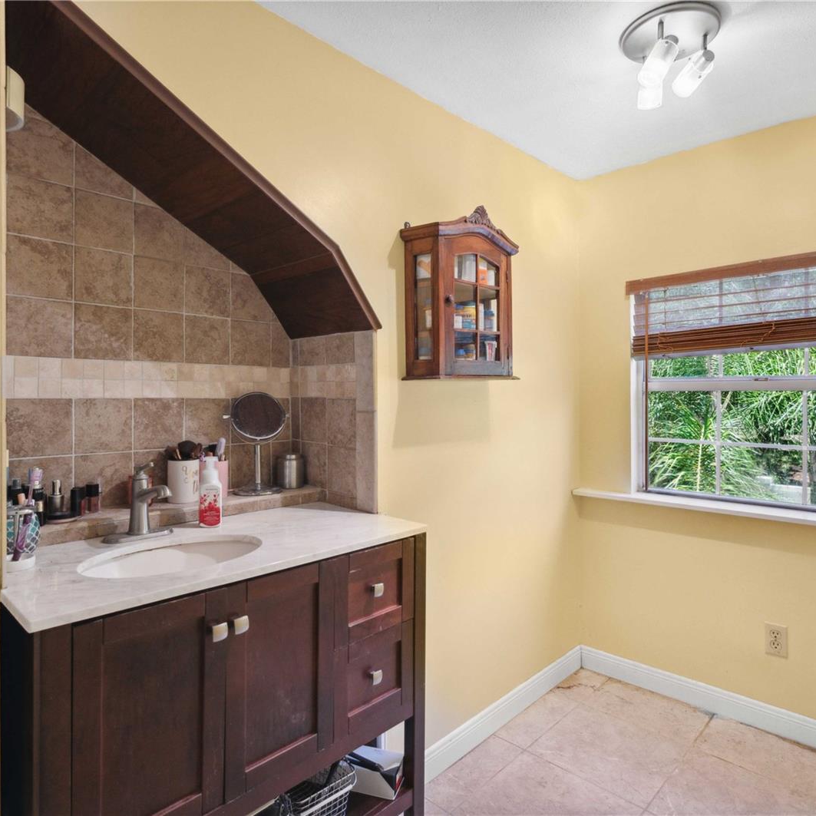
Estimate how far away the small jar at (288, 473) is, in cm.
209.8
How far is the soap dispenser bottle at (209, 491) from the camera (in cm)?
168.0
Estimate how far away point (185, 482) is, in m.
1.77
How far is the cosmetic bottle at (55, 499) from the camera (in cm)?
155.7
